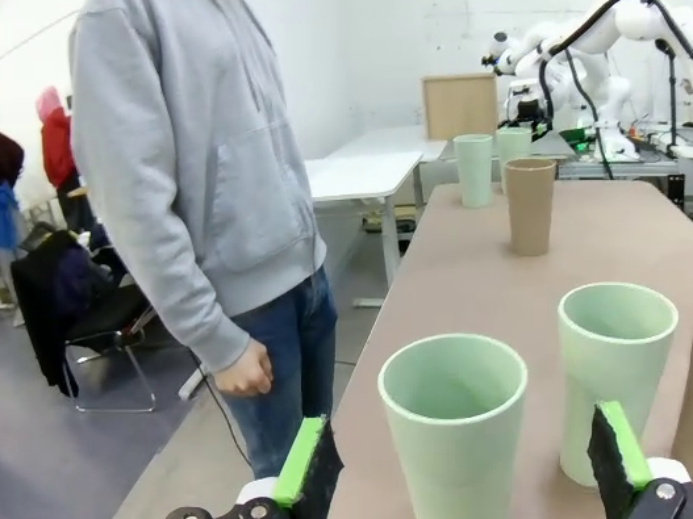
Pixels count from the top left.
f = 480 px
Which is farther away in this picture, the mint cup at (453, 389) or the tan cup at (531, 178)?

the tan cup

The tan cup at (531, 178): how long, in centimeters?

about 17.2 cm

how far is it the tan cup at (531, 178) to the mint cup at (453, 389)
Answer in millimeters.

about 510 mm

